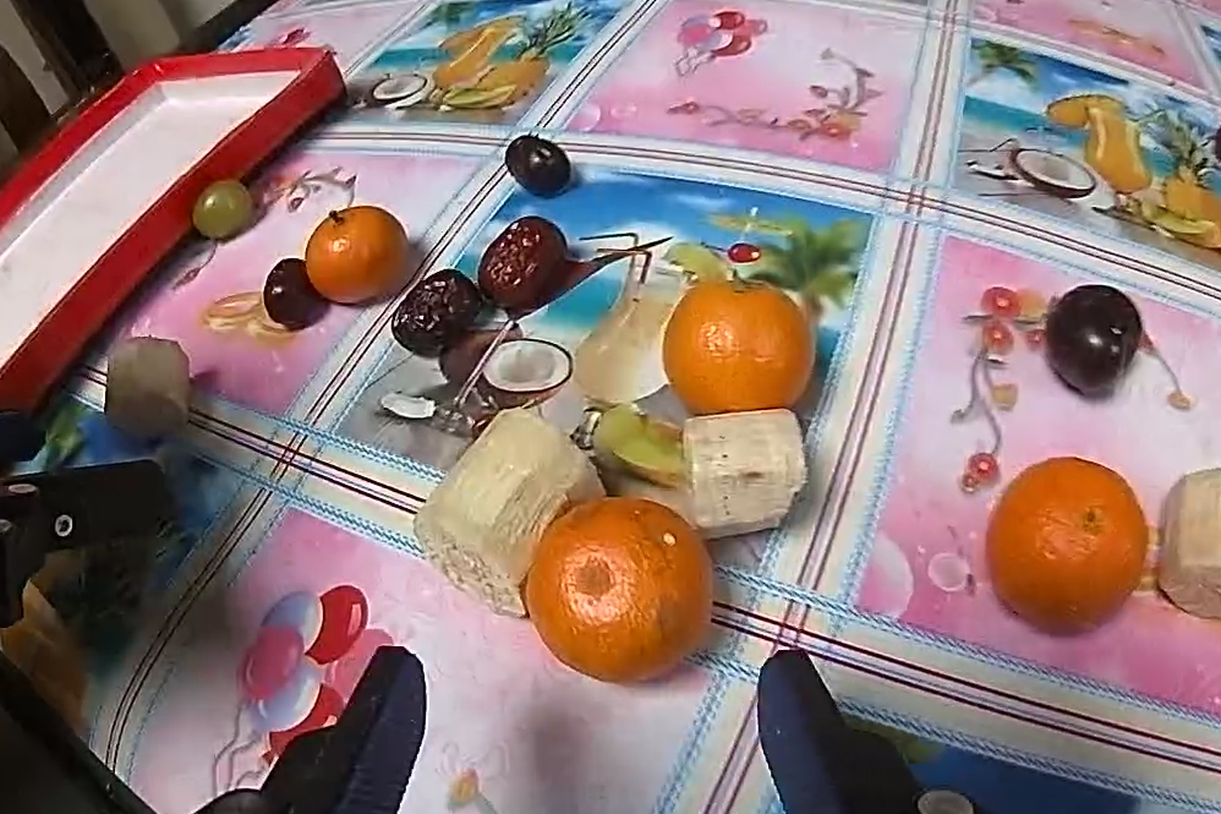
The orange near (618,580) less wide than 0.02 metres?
No.
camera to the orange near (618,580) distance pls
Somewhere near 138 millimetres.
